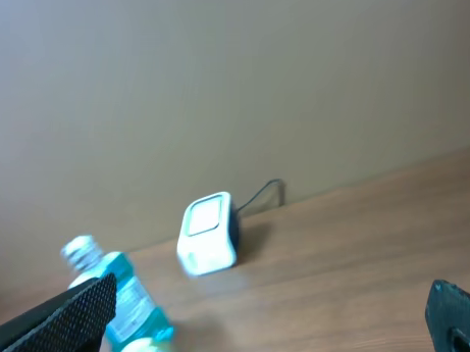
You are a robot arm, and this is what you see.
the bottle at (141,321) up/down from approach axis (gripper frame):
27.5 cm down
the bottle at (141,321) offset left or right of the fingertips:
16.3 cm left
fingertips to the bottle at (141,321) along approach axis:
23.0 cm
